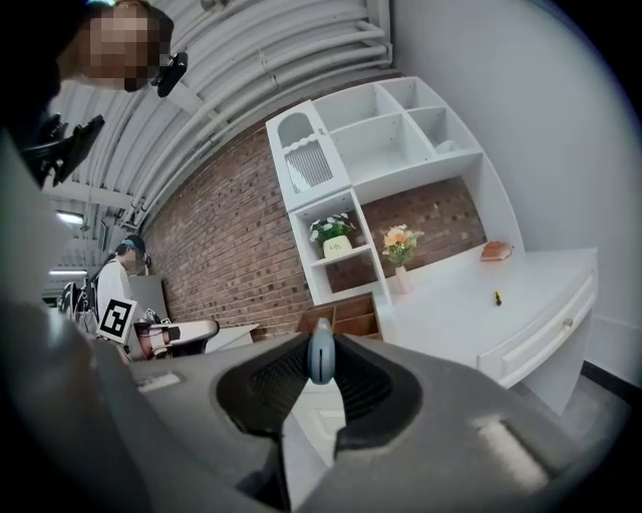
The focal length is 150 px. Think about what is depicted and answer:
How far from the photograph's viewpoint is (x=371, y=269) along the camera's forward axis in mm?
853

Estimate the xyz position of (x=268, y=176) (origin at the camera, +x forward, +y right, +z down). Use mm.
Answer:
(1059, -423, -623)

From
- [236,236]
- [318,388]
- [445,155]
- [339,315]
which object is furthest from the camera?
[236,236]

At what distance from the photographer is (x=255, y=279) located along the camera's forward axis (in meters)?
1.05

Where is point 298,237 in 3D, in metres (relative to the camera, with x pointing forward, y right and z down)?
(0.638, -0.104, -0.080)

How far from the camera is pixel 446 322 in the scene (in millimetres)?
291

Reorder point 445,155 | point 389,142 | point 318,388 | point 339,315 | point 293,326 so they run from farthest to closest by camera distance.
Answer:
1. point 293,326
2. point 389,142
3. point 445,155
4. point 339,315
5. point 318,388

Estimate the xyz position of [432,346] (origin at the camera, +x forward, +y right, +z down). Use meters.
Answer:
(0.237, 0.221, 0.180)

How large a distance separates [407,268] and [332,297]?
1.506 ft

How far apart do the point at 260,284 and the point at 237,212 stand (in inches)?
24.24

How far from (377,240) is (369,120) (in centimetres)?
64.2

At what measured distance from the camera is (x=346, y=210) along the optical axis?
2.581 feet

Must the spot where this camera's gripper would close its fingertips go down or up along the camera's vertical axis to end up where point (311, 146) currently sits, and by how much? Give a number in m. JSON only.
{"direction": "up", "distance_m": 0.581}

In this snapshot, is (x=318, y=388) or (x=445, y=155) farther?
(x=445, y=155)

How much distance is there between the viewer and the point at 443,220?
2.472 ft

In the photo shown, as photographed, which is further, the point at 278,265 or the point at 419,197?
the point at 278,265

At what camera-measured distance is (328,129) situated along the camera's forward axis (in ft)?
2.76

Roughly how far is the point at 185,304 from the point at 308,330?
176.4cm

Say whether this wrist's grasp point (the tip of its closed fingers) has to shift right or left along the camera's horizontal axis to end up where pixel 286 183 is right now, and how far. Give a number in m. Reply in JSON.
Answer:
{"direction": "left", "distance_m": 0.161}

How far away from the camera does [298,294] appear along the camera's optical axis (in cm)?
96.4

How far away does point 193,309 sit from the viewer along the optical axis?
124.3 cm

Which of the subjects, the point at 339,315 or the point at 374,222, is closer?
the point at 339,315

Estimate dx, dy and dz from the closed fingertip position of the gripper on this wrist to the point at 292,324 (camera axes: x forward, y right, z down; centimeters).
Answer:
(86.1, -19.9, 40.7)

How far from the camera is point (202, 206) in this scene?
124.7cm

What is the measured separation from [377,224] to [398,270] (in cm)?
32.4

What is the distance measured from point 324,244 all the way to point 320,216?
0.17 meters

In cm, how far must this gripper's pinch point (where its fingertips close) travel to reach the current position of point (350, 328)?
23.2
